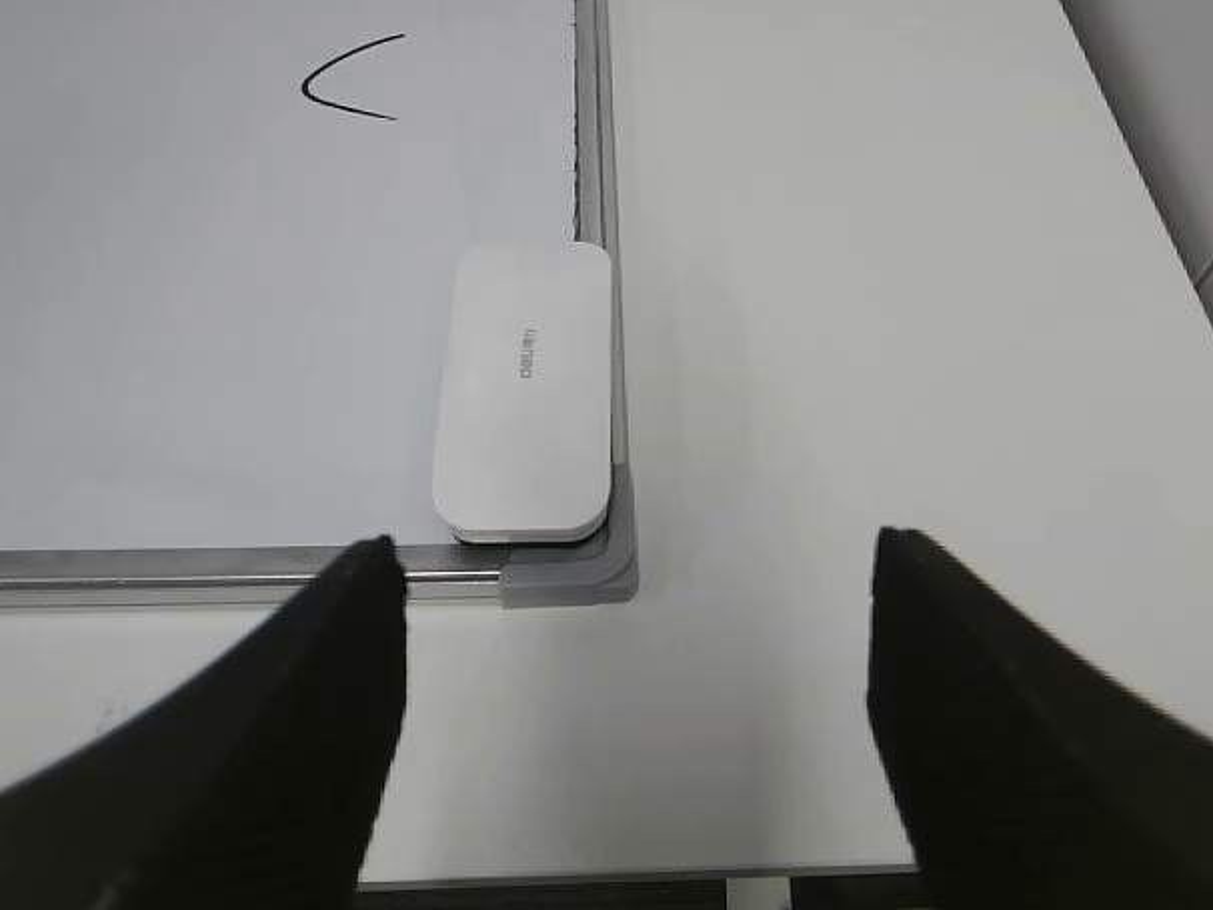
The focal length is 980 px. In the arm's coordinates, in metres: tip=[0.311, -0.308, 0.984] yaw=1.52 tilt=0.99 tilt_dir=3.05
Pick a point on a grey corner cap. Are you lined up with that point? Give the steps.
Grey corner cap: at (573, 575)
Going straight down, the gripper lands at: (580, 846)
Offset right in the picture ≈ -0.005 m
Offset up in the picture ≈ 0.080 m
Picture right, in the arm's axes = (cos(yaw), sin(yaw)) = (cos(1.52), sin(1.52)) = (0.051, 0.999)
Picture up, in the arm's axes = (-sin(yaw), cos(yaw)) = (-0.999, 0.051)
Move = offset right × picture right + offset up × picture up = -0.005 × (0.051, 0.999) + 0.080 × (-0.999, 0.051) = (-0.080, -0.001) m
Goal = tip + move = (0.311, -0.308) + (-0.080, -0.001) = (0.231, -0.309) m
Distance to move = √((-0.080)² + (-0.001)²) = 0.080 m
Lined up (within 0.02 m)? 0.080 ≥ 0.02, so no
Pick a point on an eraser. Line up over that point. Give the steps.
Eraser: at (527, 393)
Going straight down, the gripper lands at: (580, 846)
Offset right in the picture ≈ -0.022 m
Offset up in the picture ≈ 0.143 m
Picture right, in the arm's axes = (cos(yaw), sin(yaw)) = (cos(1.52), sin(1.52)) = (0.051, 0.999)
Picture up, in the arm's axes = (-sin(yaw), cos(yaw)) = (-0.999, 0.051)
Move = offset right × picture right + offset up × picture up = -0.022 × (0.051, 0.999) + 0.143 × (-0.999, 0.051) = (-0.144, -0.015) m
Goal = tip + move = (0.311, -0.308) + (-0.144, -0.015) = (0.167, -0.323) m
Distance to move = √((-0.144)² + (-0.015)²) = 0.145 m
Lined up before moving (within 0.02 m)? 0.145 ≥ 0.02, so no
